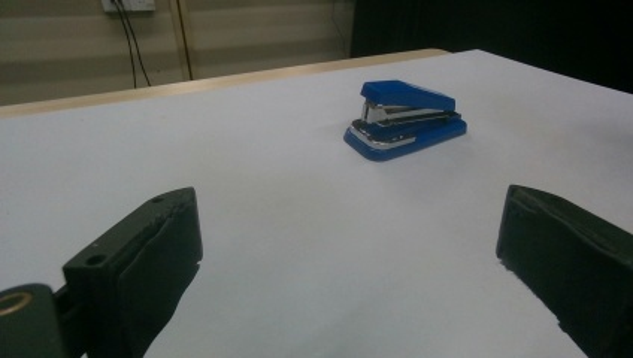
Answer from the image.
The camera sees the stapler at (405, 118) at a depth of 12.3 inches.
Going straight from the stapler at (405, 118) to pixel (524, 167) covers 4.7 inches.
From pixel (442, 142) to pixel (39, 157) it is 14.5 inches.
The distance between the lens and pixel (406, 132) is 12.3 inches.
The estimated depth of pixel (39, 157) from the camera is 10.7 inches.
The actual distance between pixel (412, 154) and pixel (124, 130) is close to 11.0 inches.
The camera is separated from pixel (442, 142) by 13.0 inches.
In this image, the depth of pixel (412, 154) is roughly 12.1 inches.
